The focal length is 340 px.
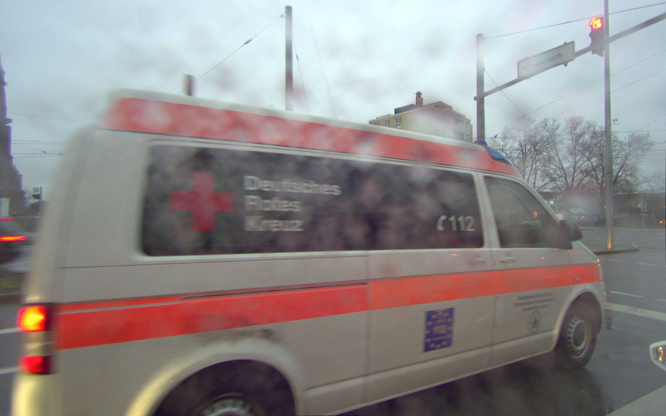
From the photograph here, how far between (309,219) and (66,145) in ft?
4.00

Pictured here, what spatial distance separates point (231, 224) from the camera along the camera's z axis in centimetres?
172

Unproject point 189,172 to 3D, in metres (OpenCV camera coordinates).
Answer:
(-0.71, -0.18, 1.67)

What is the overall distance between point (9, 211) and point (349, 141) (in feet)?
5.67

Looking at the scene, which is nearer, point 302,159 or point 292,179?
point 292,179

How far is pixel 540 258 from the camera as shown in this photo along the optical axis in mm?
3073

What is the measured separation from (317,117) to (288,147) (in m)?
0.34

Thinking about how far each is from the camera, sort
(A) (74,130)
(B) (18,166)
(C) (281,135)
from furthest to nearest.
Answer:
(C) (281,135) > (A) (74,130) > (B) (18,166)

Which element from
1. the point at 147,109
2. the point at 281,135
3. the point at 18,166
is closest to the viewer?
the point at 18,166

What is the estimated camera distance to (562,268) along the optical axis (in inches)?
127

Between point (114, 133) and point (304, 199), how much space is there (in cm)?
99

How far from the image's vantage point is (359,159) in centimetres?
230

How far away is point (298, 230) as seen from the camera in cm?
194

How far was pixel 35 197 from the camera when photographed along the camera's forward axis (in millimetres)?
1506

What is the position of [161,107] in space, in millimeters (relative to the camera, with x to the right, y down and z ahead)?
(-895, -505, 1752)

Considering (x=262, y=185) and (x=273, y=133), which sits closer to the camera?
(x=262, y=185)

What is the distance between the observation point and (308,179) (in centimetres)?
187

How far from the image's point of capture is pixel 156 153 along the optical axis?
174 cm

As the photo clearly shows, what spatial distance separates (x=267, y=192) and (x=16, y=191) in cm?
104

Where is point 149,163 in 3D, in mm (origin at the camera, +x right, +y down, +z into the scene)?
(-915, -223, 1678)

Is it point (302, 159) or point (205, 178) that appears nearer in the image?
point (205, 178)

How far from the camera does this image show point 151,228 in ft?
5.44

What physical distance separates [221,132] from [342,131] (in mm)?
809
